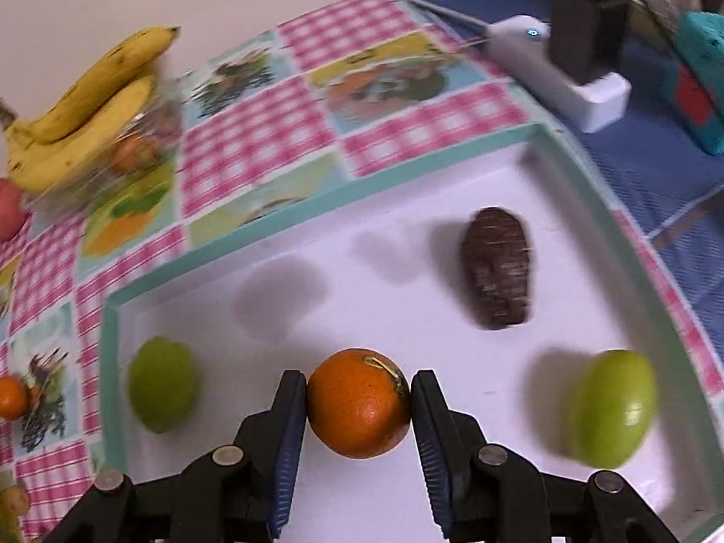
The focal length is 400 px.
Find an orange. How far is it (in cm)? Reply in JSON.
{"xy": [357, 394], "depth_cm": 10.9}
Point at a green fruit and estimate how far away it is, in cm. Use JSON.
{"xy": [612, 406], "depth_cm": 12.1}
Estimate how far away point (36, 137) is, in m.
0.273
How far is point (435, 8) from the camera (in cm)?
31.3
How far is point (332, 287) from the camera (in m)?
0.214
